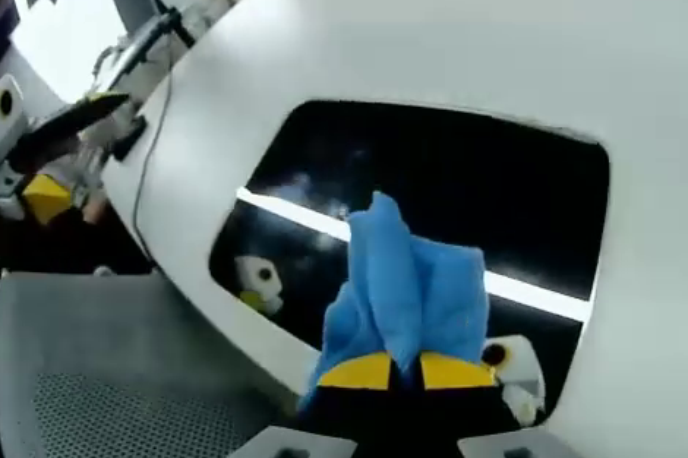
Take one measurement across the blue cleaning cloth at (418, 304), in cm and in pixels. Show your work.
Physical size ≈ 6.1 cm
Opposite edges: (340, 288), (486, 319)
Size in pixels = √((486 - 340)² + (319 - 288)²) = 149 px
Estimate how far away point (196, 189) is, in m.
0.245
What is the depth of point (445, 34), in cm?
23.4
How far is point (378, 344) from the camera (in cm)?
11.0
